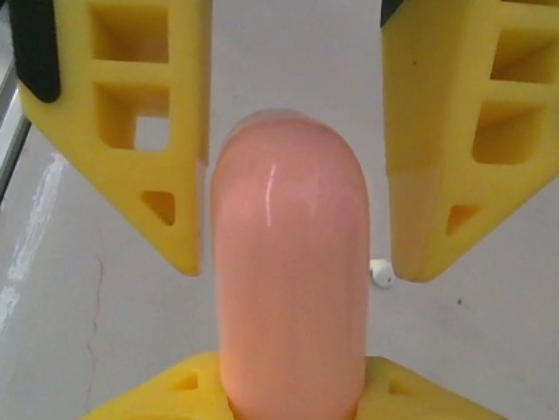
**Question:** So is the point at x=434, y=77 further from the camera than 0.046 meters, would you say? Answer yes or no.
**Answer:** Yes.

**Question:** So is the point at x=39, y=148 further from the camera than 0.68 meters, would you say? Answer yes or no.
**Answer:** No.

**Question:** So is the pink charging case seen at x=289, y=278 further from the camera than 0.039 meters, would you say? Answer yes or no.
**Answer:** Yes.

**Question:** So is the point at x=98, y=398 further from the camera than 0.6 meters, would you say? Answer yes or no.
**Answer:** No.

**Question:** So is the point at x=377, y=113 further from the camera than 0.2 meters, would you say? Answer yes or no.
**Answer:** Yes.

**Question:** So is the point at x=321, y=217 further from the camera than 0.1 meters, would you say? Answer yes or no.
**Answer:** No.

